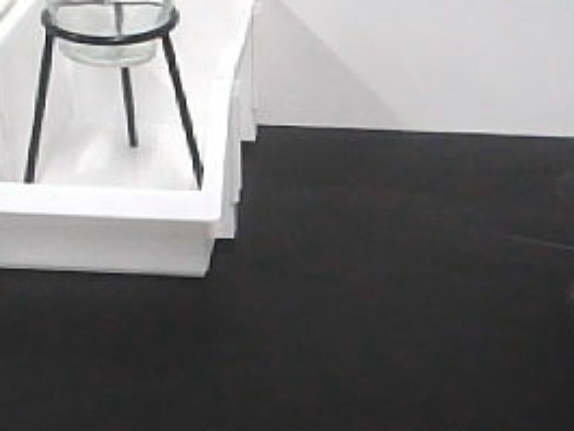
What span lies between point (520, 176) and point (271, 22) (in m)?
0.21

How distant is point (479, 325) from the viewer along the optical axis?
0.60 meters

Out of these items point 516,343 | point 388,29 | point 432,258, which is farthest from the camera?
point 388,29

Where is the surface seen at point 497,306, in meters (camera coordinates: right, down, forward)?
(0.123, 0.053, 0.620)

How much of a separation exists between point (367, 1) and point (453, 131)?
4.83 inches

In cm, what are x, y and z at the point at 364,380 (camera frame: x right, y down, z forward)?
(4.1, 8.7, 56.2)

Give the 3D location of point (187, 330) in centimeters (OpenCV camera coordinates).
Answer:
(-5.5, 6.4, 59.6)

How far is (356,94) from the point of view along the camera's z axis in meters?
0.81

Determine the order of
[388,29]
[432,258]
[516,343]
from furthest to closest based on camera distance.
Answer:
[388,29], [432,258], [516,343]

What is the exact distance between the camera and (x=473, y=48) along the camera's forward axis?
2.567 feet

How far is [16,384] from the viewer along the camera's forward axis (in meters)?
0.56

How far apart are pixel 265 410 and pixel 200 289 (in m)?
0.11

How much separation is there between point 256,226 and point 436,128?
0.641 ft

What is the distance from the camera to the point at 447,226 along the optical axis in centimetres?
69.7

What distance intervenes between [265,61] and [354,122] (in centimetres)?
8.2

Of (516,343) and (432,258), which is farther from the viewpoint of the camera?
(432,258)

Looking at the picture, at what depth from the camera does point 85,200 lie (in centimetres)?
59.9

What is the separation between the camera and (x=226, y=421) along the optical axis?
1.751 ft

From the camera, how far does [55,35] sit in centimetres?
63.3

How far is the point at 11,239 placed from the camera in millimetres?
631

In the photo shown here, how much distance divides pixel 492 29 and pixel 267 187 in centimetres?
20.3

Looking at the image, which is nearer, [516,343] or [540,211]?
[516,343]

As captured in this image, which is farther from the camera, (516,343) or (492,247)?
(492,247)
